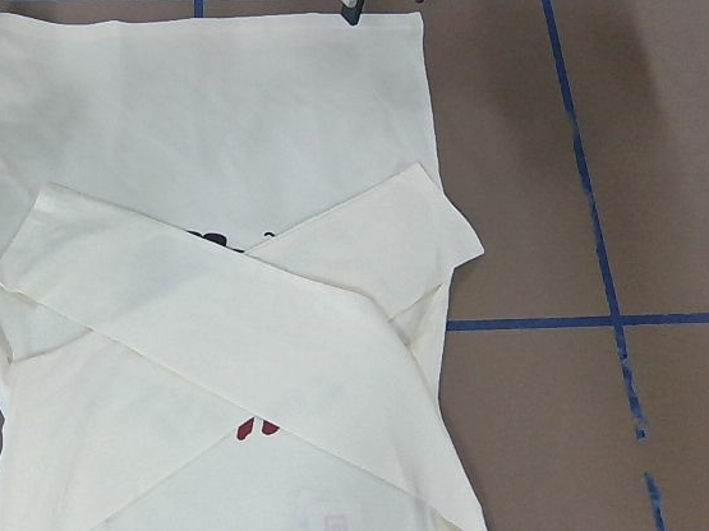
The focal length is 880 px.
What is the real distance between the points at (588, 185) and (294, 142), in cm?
31.0
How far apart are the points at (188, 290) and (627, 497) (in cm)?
43.9
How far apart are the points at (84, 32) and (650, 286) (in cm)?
64.7
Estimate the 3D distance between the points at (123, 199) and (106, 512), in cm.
29.9
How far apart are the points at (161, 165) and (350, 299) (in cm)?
23.8
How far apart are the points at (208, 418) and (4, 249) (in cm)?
25.9
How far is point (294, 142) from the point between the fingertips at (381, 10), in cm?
16.2
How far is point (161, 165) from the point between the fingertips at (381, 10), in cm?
27.7
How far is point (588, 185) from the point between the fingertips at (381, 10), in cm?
28.3
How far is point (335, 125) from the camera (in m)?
0.93
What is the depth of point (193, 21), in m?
0.98
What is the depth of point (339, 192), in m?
0.90
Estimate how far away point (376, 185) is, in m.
0.91
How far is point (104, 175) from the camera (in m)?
0.90
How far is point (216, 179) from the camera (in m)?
0.90
